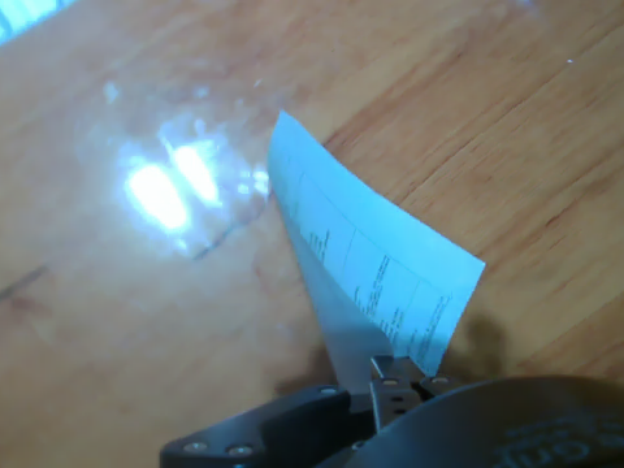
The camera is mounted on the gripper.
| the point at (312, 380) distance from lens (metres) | 0.47 |
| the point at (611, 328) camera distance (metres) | 0.50 |
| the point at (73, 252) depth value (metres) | 0.45 |
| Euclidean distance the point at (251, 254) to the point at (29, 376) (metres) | 0.19 |
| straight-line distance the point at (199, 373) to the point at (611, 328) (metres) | 0.34 |
